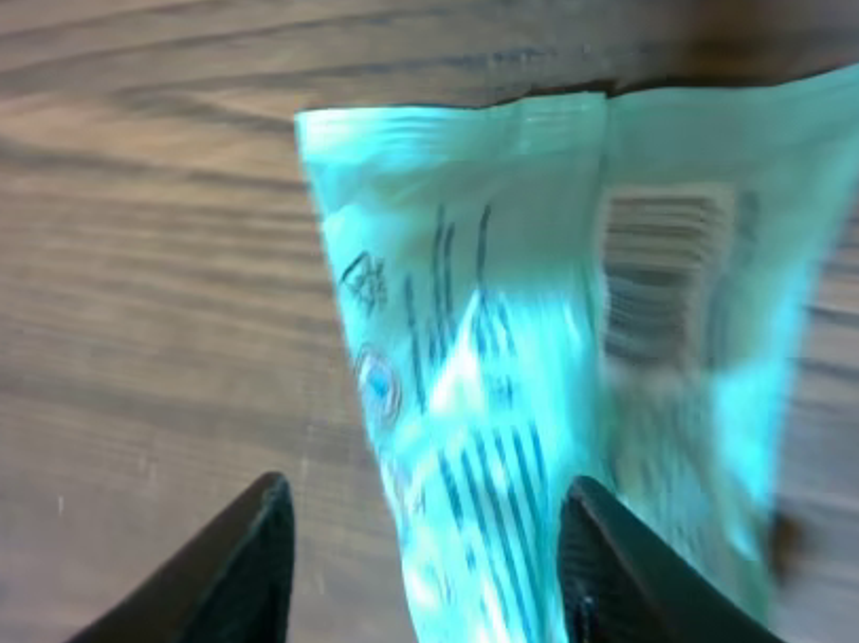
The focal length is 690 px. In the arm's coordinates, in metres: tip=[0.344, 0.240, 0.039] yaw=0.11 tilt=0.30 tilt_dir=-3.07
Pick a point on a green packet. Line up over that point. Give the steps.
Green packet: at (578, 240)
Spot straight below the gripper: (461, 421)
Gap right in the image ~ 0.014 m
Gap up in the image ~ 0.028 m
Image right, in the arm's axes = (cos(yaw), sin(yaw)) = (cos(0.11), sin(0.11)) = (0.994, 0.110)
Image up, in the arm's axes = (-sin(yaw), cos(yaw)) = (-0.110, 0.994)
Move = gap right * image right + gap up * image up = 0.014 * (0.994, 0.110) + 0.028 * (-0.110, 0.994) = (0.011, 0.029) m
New position = tip + move = (0.344, 0.240) + (0.011, 0.029) = (0.355, 0.269) m
Length of the move = sqrt(0.011**2 + 0.029**2) = 0.031 m
Lined up already (within 0.02 m)? 0.031 >= 0.02, so no
